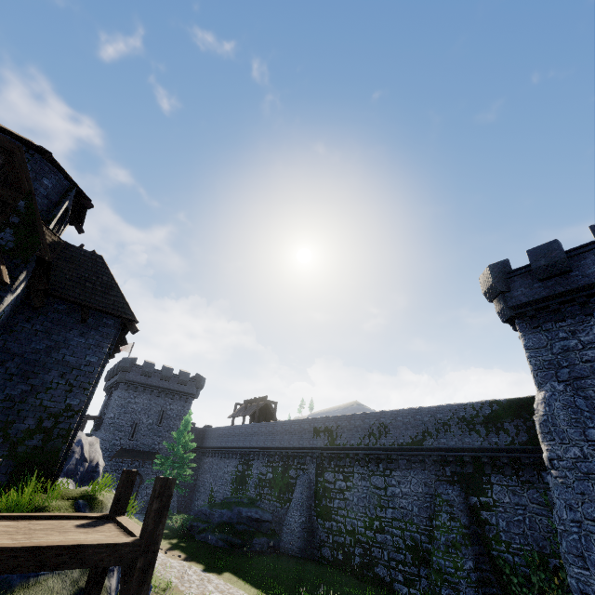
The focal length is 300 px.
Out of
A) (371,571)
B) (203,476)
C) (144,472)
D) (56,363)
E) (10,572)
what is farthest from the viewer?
(203,476)

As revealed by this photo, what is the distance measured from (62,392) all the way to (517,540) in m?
21.5

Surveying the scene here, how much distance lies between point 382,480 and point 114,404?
3335 centimetres

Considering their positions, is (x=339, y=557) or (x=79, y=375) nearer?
(x=79, y=375)

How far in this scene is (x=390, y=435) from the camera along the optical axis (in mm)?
21719

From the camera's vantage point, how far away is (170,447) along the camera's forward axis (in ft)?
108

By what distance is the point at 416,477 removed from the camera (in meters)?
19.7

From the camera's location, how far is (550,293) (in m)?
14.7

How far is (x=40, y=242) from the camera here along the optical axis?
8383 mm

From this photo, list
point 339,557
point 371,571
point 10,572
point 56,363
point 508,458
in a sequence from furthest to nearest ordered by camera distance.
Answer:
point 339,557
point 371,571
point 508,458
point 56,363
point 10,572

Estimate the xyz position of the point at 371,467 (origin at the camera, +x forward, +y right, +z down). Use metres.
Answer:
(22.50, 5.59, 12.83)

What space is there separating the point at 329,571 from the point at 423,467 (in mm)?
9595

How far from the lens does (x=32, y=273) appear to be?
8586mm

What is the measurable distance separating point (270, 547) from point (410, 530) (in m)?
12.3

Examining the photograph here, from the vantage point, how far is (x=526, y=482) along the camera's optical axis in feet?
50.8

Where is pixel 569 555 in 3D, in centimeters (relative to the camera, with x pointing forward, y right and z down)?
(1100, 1005, 954)

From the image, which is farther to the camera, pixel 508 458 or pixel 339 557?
pixel 339 557

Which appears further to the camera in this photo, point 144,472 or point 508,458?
point 144,472

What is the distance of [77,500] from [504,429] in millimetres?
19658

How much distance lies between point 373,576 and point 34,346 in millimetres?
23576

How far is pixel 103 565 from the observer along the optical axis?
512 centimetres

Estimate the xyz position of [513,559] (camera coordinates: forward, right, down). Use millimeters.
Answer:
(14758, 10722, 12982)

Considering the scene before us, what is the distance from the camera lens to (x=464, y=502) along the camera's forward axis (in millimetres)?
16922
